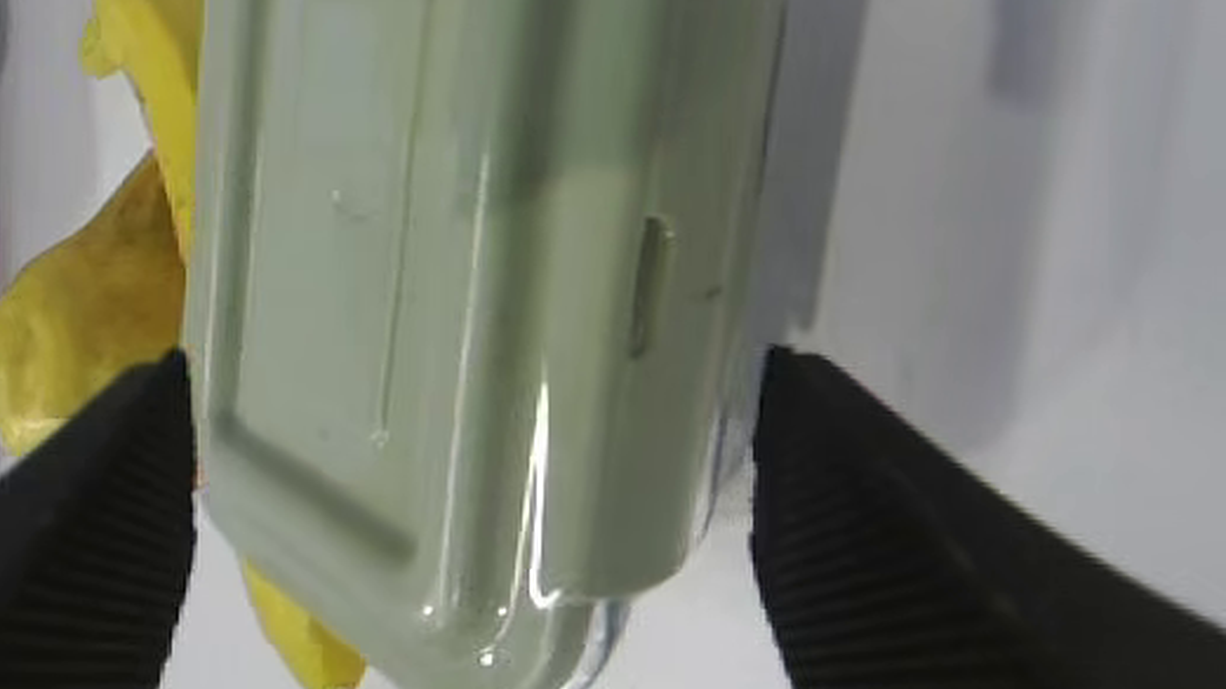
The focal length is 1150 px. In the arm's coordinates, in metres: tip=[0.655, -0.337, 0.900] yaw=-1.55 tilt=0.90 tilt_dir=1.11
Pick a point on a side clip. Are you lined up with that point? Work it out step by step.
Side clip: pixel (660, 283)
Spot straight below the gripper: (662, 380)
Offset right in the picture ≈ 0.000 m
Offset up in the picture ≈ 0.012 m
Picture right, in the arm's axes = (cos(yaw), sin(yaw)) = (cos(-1.55), sin(-1.55)) = (0.021, -1.000)
Picture up, in the arm's axes = (-sin(yaw), cos(yaw)) = (1.000, 0.021)
Move = offset right × picture right + offset up × picture up = 0.000 × (0.021, -1.000) + 0.012 × (1.000, 0.021) = (0.012, 0.000) m
Target = tip + move = (0.655, -0.337) + (0.012, 0.000) = (0.667, -0.337) m
Length of the move = √(0.012² + 0.000²) = 0.012 m
Lined up (within 0.02 m)? 0.012 < 0.02, so yes
